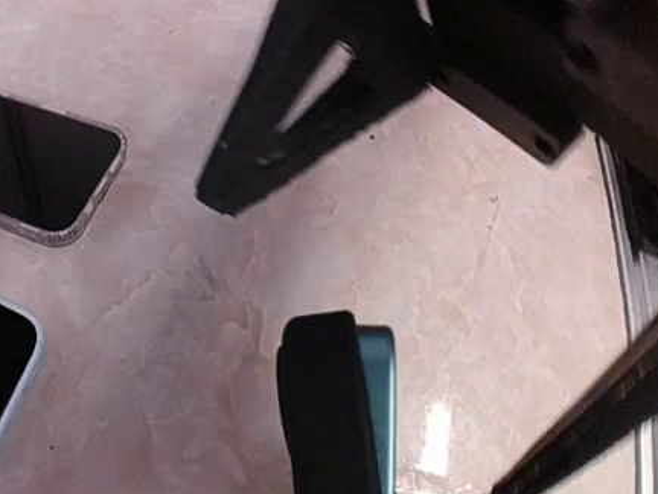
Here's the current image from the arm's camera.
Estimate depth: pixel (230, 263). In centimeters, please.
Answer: About 25.2 cm.
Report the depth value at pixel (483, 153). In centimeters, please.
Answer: About 35.0 cm.
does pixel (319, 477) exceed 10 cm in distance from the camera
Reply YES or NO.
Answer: NO.
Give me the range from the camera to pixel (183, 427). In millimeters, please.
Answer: About 204 mm.
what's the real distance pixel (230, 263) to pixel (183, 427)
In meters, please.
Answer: About 0.082 m.
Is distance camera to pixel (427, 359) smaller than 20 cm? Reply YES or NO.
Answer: NO.
